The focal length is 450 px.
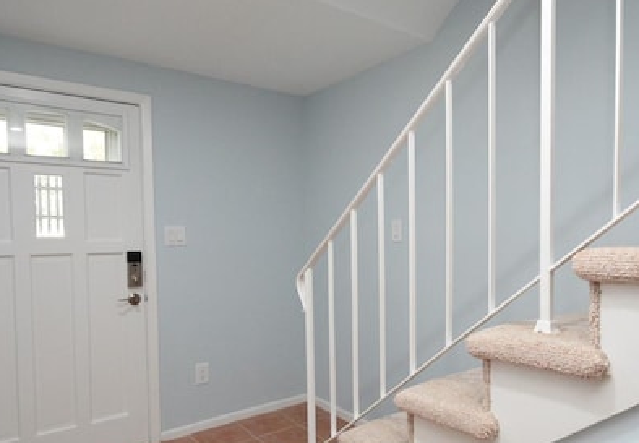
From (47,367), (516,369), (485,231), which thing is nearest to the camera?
(516,369)

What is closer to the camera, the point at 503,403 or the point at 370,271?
the point at 503,403

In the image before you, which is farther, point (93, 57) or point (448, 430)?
point (93, 57)

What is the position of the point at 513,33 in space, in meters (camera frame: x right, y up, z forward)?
(0.89, 0.86, 2.00)

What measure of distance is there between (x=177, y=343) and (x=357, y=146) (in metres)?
1.73

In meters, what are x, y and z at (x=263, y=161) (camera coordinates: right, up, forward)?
(-0.37, 0.42, 3.35)

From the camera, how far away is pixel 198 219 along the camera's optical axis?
3.10m

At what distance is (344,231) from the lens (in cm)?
304

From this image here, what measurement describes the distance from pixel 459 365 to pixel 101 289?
2.09m

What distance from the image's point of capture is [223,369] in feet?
10.3

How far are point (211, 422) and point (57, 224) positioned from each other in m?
1.56

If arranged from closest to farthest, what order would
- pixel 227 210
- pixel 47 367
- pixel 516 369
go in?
pixel 516 369 < pixel 47 367 < pixel 227 210

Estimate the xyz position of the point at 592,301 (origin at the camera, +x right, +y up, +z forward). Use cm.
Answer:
(56, -16, 84)

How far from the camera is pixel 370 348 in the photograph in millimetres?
2826

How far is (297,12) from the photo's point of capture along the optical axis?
2.27m

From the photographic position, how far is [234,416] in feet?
10.4

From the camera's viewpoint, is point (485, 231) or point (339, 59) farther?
point (339, 59)

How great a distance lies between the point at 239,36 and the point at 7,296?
1829mm

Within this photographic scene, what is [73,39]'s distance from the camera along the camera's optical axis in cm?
265

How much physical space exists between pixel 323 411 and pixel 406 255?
55.0 inches

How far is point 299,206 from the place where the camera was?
3503 millimetres

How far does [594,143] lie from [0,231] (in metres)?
2.90

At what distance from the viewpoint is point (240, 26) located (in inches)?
96.1
